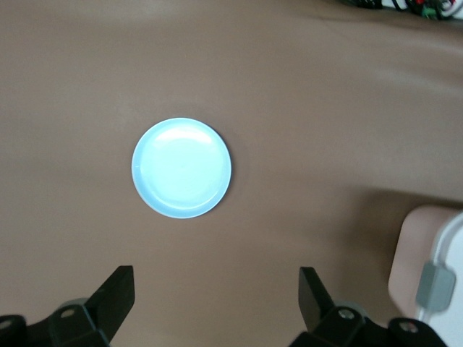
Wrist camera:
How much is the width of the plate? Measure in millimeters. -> About 186 mm
